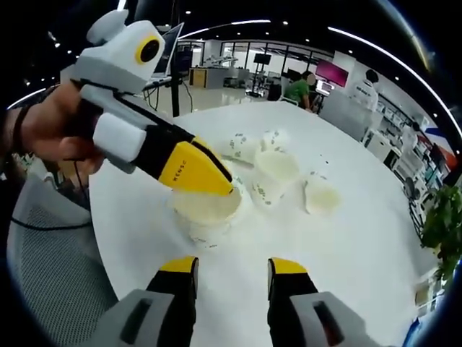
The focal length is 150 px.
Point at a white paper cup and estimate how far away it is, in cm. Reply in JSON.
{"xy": [276, 170], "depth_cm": 22.5}
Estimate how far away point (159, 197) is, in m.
0.26
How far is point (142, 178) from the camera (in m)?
0.28
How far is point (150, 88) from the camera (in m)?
0.41
